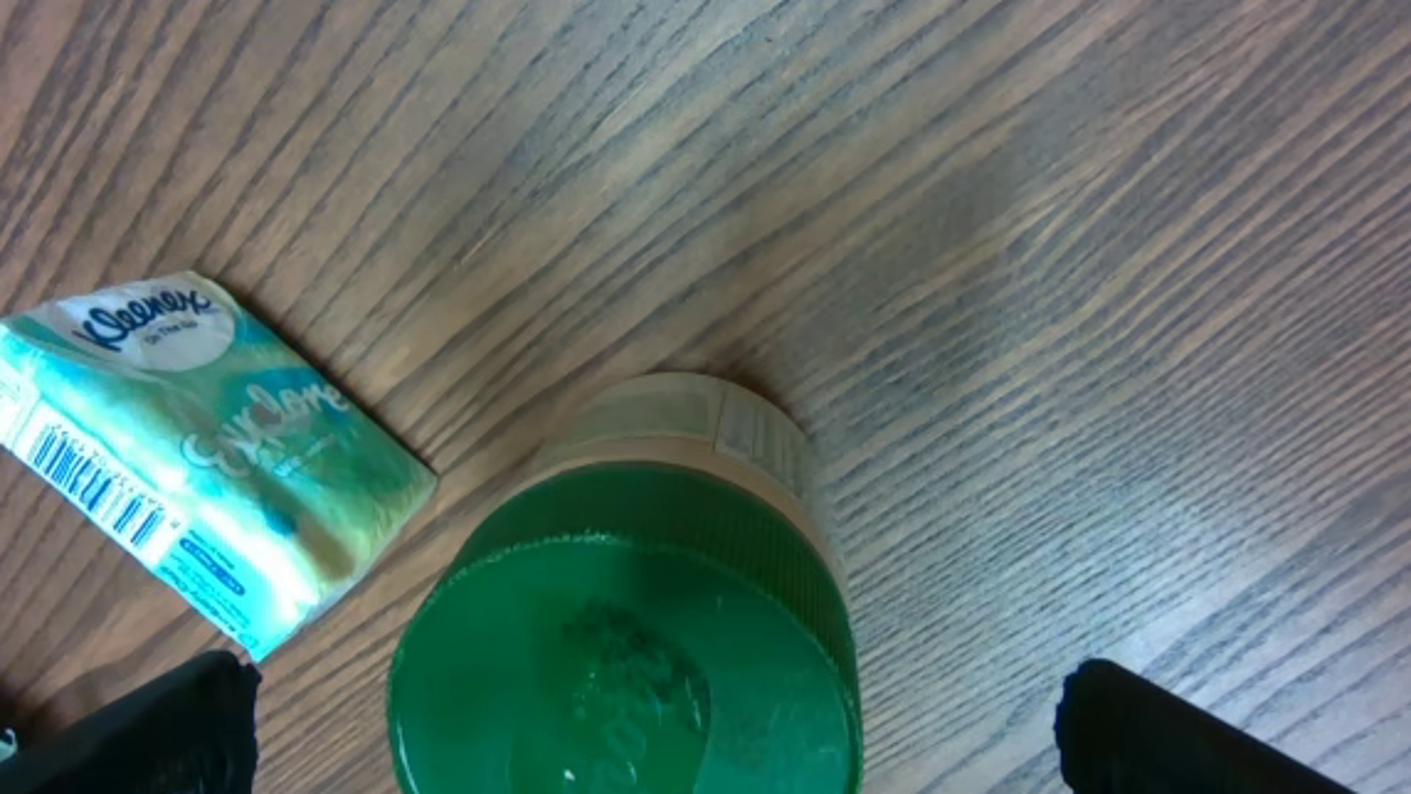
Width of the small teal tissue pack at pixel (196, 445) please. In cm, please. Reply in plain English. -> The breadth of the small teal tissue pack at pixel (196, 445) is about 5.2 centimetres.
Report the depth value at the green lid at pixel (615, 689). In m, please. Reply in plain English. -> The green lid at pixel (615, 689) has a depth from the camera of 0.101 metres.
